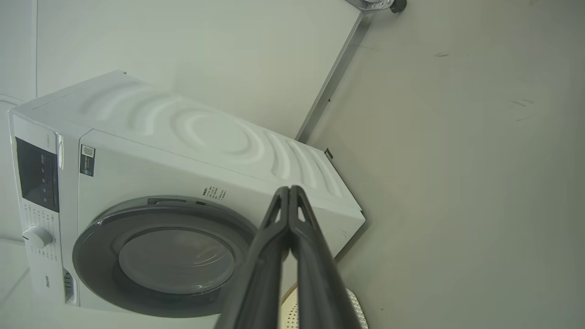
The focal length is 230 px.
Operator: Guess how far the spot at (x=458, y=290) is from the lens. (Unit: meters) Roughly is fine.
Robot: 0.40 m
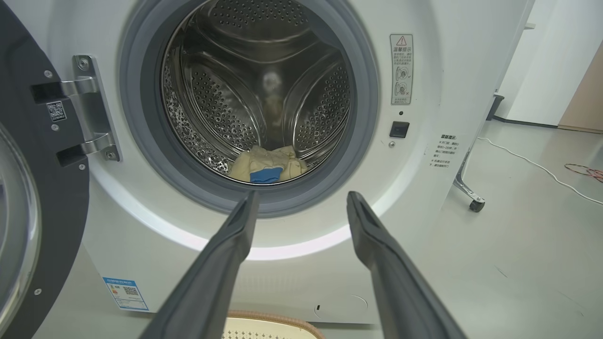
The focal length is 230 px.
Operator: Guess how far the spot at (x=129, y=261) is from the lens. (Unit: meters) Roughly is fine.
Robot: 0.39 m
